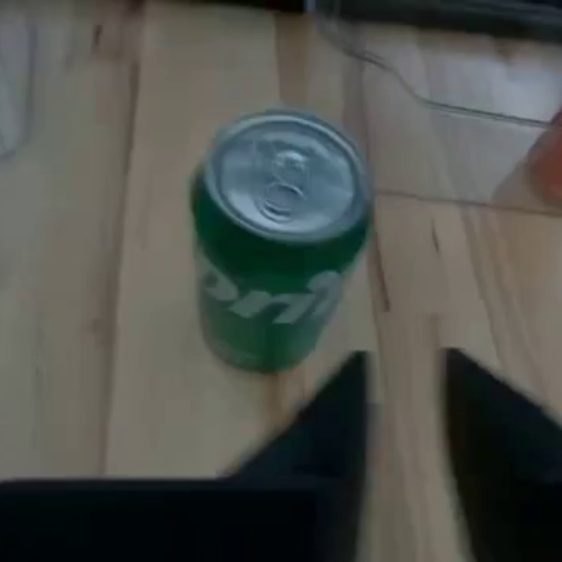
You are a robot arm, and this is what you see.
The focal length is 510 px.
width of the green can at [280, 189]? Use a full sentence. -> The width of the green can at [280, 189] is 5.8 cm.
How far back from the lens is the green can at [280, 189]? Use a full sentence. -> Seen from the camera, the green can at [280, 189] lies at a depth of 16.6 cm.
